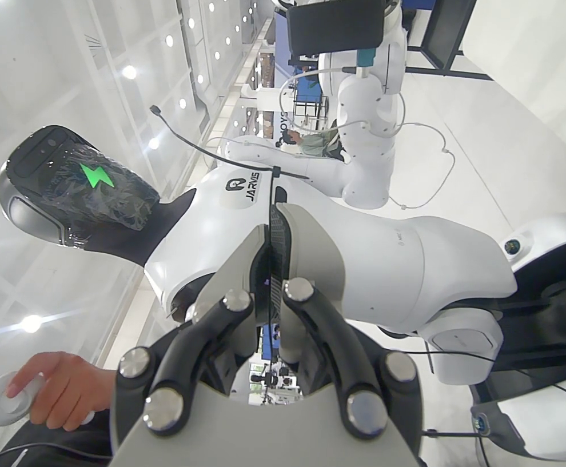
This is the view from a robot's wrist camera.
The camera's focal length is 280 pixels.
Of point (140, 74) and point (34, 256), the lower depth value goes to point (34, 256).
Seen from the camera, point (391, 278) lies at a depth of 47 centimetres.
The picture puts point (551, 66) at a depth of 42 centimetres.
Point (51, 19) has a depth from the camera of 238 centimetres.
Depth comparison of point (135, 7) and point (545, 323): the farther is point (135, 7).
The distance from point (140, 74) to point (51, 19) is 143 centimetres.
The actual distance between point (135, 7) and point (545, 323) is close to 514 centimetres.
